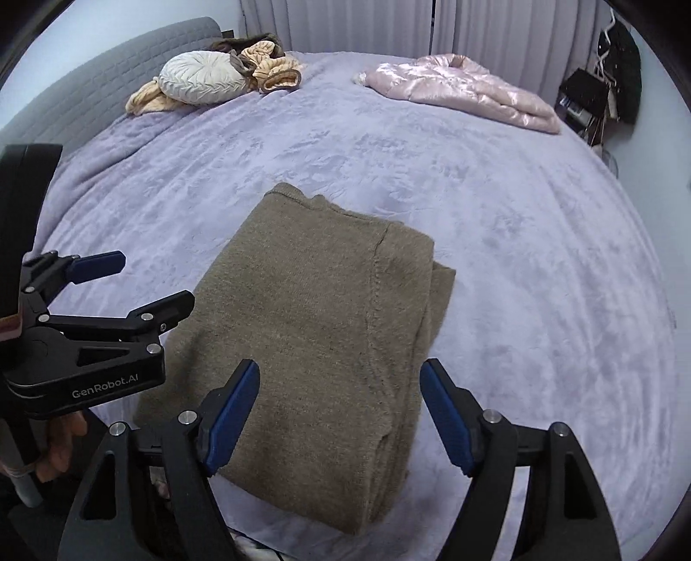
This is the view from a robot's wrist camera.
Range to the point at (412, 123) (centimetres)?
Roughly 44.4 cm from the viewpoint.
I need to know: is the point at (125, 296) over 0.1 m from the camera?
yes
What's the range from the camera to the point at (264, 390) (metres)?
Its depth is about 0.166 m.
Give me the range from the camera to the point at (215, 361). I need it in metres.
I'd say 0.173 m.
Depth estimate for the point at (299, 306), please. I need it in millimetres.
The point at (299, 306) sits about 203 mm away.
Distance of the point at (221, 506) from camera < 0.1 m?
no
